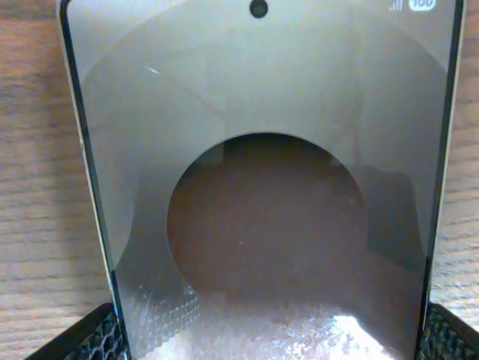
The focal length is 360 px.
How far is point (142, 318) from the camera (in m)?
0.086
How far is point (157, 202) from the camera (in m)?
0.077
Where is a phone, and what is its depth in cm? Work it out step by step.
Pixel: (264, 105)
Opposite edges: (93, 198), (439, 198)
Size in pixels = 439 - 93 = 346 px
True size: about 7.5 cm
Distance = focal length * true size / size in pixels = 360 * 7.5 / 346 = 7.8 cm
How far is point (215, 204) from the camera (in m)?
0.078
